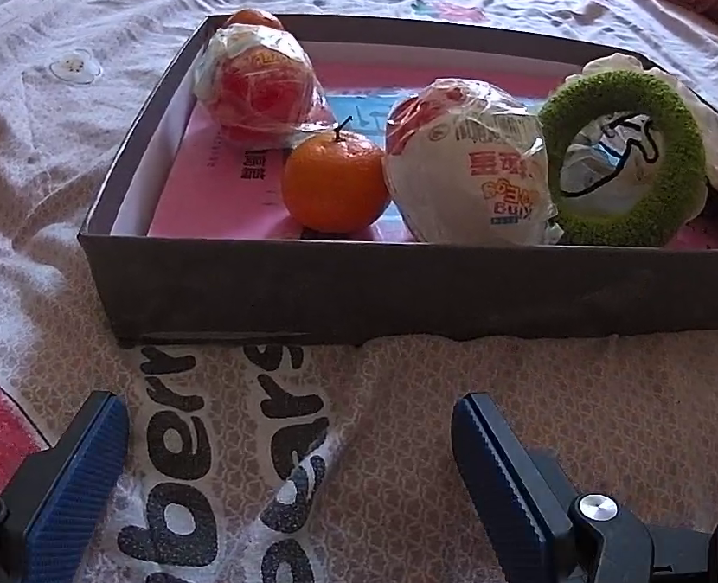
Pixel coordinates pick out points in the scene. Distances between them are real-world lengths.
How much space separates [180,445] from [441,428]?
6.4 cm

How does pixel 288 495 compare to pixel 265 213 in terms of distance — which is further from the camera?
pixel 265 213

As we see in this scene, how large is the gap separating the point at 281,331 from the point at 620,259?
3.88 inches

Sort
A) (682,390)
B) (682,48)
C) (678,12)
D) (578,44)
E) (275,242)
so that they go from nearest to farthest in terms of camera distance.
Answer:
(275,242) < (682,390) < (578,44) < (682,48) < (678,12)

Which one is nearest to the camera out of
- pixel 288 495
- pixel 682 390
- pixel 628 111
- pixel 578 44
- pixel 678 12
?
pixel 288 495

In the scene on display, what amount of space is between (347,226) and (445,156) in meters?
0.04

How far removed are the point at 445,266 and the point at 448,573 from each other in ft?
0.25

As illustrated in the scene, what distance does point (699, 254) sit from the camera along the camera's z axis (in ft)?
0.47

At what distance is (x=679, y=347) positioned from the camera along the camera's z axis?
161mm

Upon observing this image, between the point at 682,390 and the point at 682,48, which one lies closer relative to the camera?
the point at 682,390

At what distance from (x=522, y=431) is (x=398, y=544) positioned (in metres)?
0.04

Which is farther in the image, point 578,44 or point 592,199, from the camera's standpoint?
point 578,44

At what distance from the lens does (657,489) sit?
4.90 inches

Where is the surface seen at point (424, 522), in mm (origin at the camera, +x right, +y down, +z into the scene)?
(16, 53, 115)

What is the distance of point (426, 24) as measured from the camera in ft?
0.99

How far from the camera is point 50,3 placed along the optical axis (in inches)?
13.60

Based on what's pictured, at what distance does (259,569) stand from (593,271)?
4.51 inches

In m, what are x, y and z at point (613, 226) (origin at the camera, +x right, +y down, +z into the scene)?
(0.084, -0.020, 0.160)

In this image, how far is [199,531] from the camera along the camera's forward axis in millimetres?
106

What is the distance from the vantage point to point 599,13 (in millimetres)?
488

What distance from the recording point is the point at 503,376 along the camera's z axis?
0.15 m

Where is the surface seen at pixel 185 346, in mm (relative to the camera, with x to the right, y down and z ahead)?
(-48, 16, 143)

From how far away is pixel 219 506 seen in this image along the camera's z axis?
0.11 m
